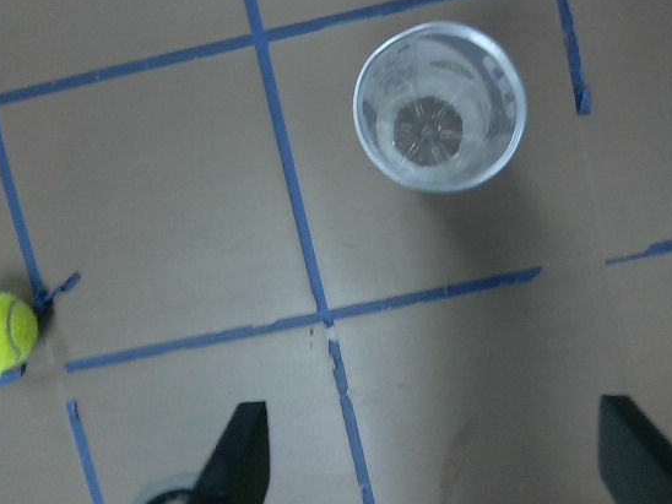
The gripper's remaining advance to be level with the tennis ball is 0.28 m.
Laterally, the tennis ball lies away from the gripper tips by 0.31 m left.
